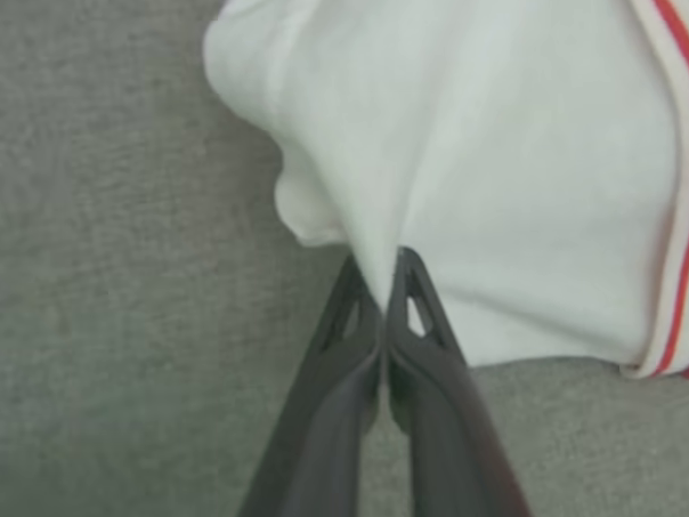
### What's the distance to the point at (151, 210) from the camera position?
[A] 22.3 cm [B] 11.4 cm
[B]

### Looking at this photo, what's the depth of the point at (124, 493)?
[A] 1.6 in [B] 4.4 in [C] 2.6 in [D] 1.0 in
[B]

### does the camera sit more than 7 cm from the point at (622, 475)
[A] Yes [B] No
[A]

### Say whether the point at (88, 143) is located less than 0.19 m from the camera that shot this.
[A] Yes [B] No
[A]

